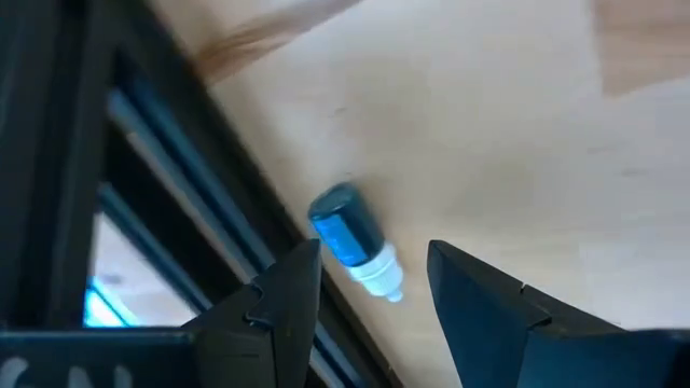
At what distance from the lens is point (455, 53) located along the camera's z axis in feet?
0.275

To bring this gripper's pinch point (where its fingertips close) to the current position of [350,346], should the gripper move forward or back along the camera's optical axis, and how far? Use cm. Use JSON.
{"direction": "forward", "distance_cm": 5.1}

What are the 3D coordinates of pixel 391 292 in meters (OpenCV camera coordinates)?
(0.017, 0.037, 0.137)

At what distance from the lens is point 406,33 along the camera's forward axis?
3.34 inches

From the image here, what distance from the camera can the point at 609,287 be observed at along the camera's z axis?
0.360 ft

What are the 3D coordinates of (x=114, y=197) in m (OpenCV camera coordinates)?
(-0.081, 0.000, 0.121)

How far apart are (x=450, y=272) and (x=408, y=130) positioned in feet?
0.134

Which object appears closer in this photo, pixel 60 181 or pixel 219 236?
pixel 60 181

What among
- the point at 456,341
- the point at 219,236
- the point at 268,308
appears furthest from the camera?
the point at 219,236

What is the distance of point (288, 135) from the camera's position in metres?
0.115

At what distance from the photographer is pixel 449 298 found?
8.9 centimetres

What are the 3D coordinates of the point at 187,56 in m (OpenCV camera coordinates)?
(-0.050, -0.044, 0.109)

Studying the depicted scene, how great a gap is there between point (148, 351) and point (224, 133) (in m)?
0.094

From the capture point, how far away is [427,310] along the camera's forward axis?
14.7 cm

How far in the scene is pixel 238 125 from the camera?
119mm

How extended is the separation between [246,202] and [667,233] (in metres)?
0.126

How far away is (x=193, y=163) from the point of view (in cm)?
11.4

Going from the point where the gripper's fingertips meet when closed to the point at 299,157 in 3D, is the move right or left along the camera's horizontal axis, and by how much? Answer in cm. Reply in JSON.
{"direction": "left", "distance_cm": 2.7}

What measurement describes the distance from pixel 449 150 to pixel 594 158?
0.036 metres

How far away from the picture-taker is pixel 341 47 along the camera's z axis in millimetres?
92

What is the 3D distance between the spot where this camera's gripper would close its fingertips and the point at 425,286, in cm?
3.8

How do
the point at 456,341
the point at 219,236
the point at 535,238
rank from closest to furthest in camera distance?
the point at 456,341
the point at 535,238
the point at 219,236

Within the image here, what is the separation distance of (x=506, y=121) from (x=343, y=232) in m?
0.059

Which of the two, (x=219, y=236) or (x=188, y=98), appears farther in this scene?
(x=219, y=236)

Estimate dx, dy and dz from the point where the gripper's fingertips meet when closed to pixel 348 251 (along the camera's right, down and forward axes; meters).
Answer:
(-0.010, 0.000, 0.012)

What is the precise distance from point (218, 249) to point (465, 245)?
95mm

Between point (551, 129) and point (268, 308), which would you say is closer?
point (268, 308)
